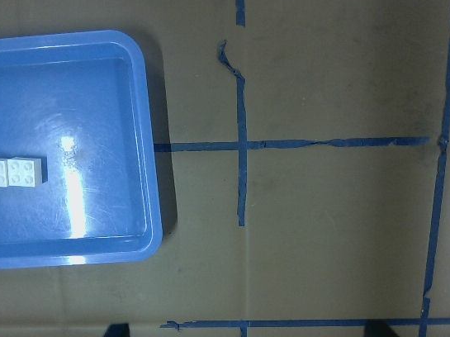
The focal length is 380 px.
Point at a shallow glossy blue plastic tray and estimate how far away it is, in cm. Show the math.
Pixel: (61, 100)
Opposite edges: (44, 36), (56, 264)
Apparent size = sqrt((56 - 44)^2 + (264 - 36)^2) = 228 px
Physical size: about 26.4 cm
Distance = focal length * physical size / apparent size = 380 * 26.4 / 228 = 44.0 cm
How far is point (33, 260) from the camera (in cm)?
47.0
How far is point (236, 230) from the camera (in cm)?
48.1
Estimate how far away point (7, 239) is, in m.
0.49
